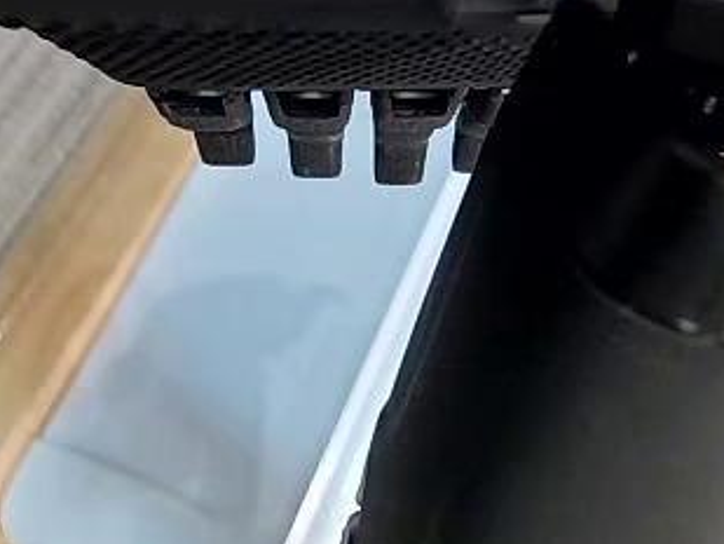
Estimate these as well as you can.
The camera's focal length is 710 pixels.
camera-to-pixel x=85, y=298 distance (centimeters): 54.0
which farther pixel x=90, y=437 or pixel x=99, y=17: pixel x=90, y=437
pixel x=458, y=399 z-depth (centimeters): 7.1
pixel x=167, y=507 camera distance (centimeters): 38.6
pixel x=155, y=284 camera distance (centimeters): 50.5
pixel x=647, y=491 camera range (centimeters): 6.7
